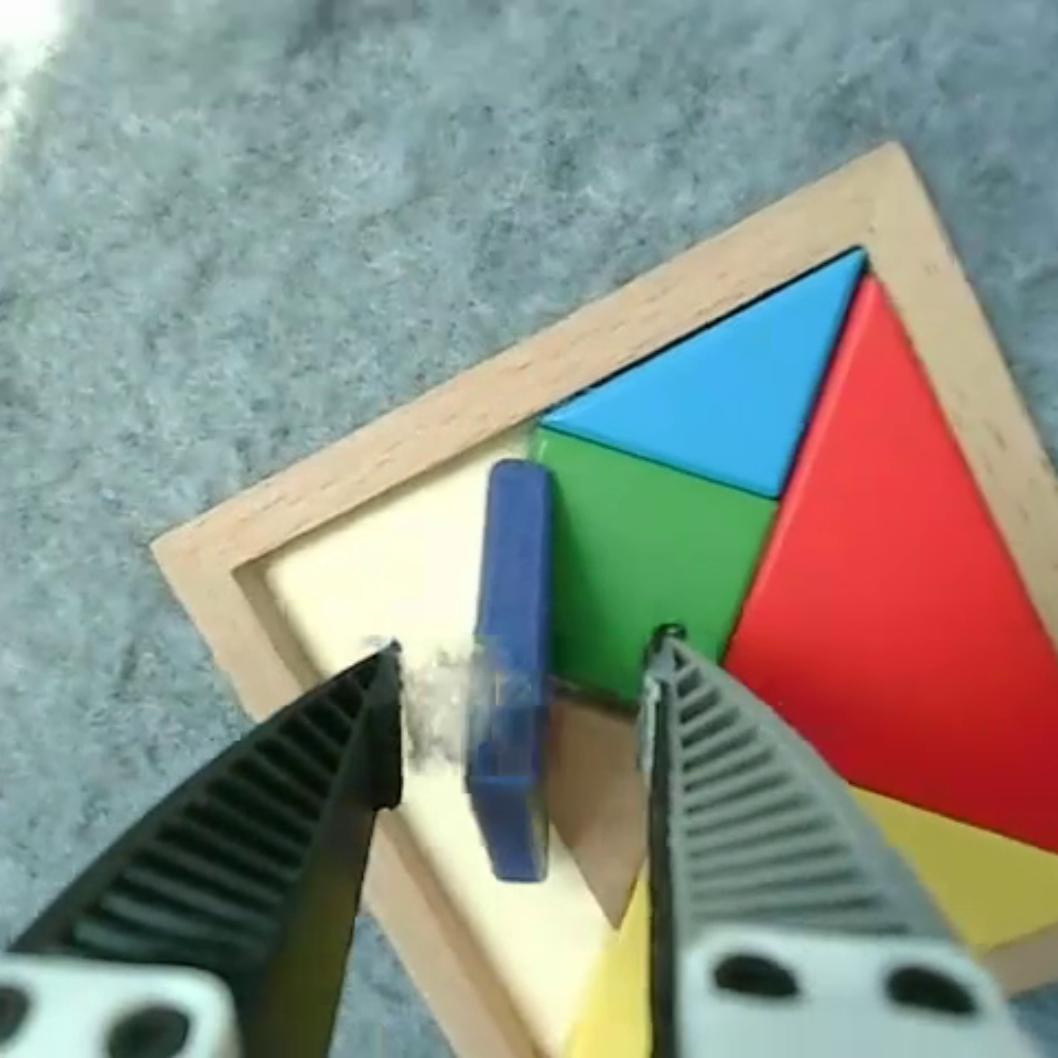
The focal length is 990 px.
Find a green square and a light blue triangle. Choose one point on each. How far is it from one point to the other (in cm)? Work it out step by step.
Green square: at (649, 563), depth: about 14.2 cm
Light blue triangle: at (726, 389), depth: about 13.5 cm
Offset across the image: about 2.5 cm
Depth offset = 14.2 - 13.5 = 0.7 cm
Straight-line distance = sqrt(offset across the image^2 + depth offset^2) = sqrt(2.5^2 + 0.7^2) = 2.6 cm
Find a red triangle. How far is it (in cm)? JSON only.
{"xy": [902, 618], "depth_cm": 13.9}
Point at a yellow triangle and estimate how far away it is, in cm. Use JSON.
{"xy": [988, 880], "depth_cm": 14.6}
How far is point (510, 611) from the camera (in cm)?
12.5
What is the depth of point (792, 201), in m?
0.130
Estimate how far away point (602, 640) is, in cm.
14.6
